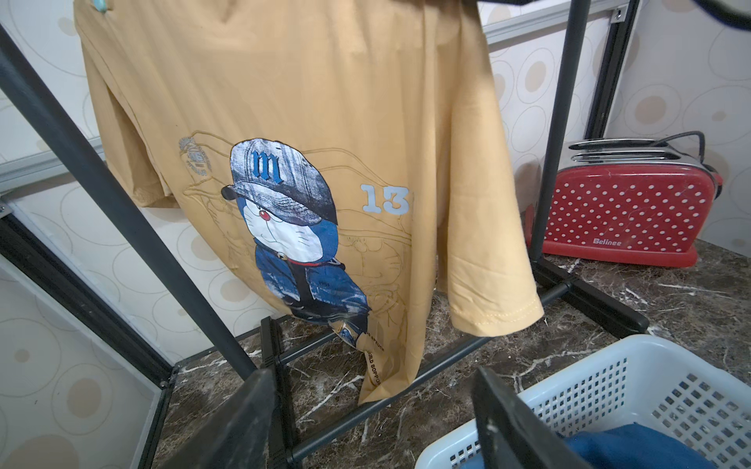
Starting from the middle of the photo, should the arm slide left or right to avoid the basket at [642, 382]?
Left

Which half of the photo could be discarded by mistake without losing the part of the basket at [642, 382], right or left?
Left

